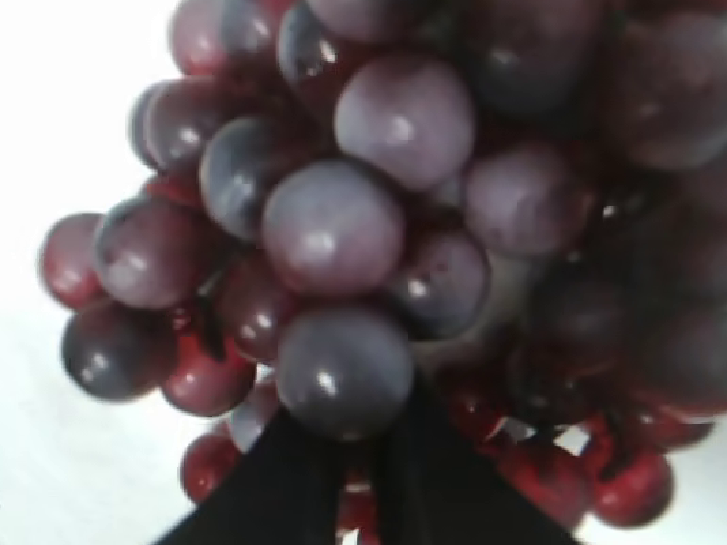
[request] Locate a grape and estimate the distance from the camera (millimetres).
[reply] x=444, y=282, 98 millimetres
